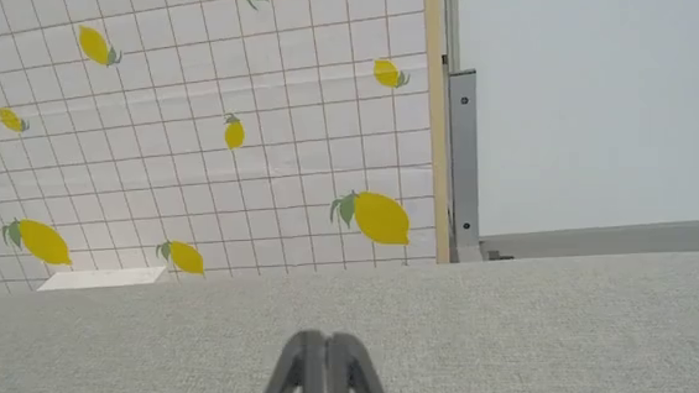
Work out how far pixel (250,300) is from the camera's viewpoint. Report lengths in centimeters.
39.0cm
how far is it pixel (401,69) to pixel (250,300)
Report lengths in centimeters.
47.2cm
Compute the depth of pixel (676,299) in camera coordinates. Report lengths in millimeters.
355mm
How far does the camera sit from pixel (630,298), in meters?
0.357m
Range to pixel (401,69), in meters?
0.788m
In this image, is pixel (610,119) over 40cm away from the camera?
Yes
